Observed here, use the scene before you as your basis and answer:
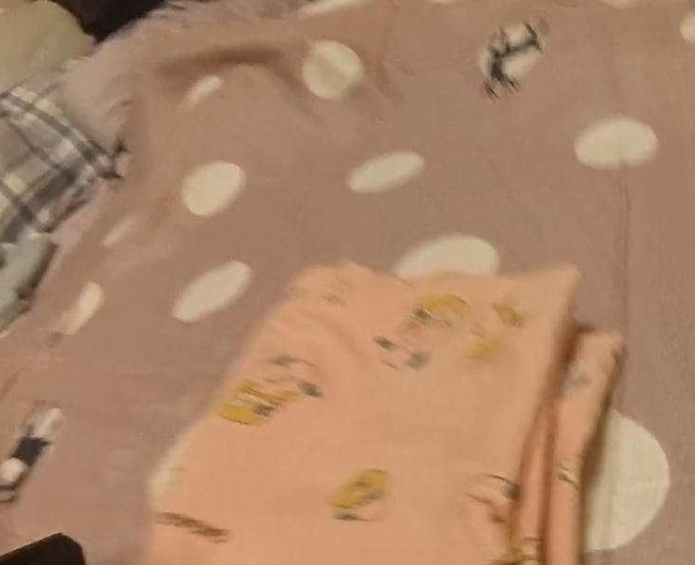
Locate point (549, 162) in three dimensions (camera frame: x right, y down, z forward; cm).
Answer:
(15.7, -10.4, 45.1)

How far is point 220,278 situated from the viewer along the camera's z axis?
48.0 centimetres

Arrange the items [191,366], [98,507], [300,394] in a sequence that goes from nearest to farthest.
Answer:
1. [300,394]
2. [98,507]
3. [191,366]

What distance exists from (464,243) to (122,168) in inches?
24.27

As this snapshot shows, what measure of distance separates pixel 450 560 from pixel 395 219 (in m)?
0.316

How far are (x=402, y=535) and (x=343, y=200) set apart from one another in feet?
1.198

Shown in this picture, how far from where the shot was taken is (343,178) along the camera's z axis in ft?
1.816

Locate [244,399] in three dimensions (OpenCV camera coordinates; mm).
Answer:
(-51, 55, 280)

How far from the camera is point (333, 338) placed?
1.011ft

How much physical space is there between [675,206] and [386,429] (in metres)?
0.258

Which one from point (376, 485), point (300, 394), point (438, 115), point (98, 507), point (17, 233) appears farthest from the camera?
point (17, 233)

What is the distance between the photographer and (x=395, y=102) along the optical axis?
602 mm

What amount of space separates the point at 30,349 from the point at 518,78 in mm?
551

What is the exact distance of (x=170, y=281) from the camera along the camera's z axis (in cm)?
51.8

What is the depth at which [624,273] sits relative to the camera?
303 millimetres

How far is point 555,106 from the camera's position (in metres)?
0.498

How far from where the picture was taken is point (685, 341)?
0.244 m

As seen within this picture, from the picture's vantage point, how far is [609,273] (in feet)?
1.010

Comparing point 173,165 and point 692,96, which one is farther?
point 173,165

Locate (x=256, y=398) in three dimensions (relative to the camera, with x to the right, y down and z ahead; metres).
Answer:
(-0.045, 0.054, 0.280)

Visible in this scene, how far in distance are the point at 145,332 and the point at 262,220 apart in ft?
0.495

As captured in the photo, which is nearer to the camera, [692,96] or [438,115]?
[692,96]

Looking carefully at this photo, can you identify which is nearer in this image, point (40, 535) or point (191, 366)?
point (40, 535)
